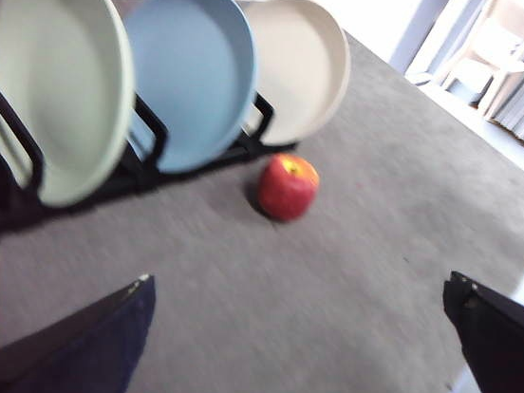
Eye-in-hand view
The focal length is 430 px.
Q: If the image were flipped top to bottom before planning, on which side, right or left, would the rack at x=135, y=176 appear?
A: left
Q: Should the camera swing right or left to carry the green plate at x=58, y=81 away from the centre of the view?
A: right
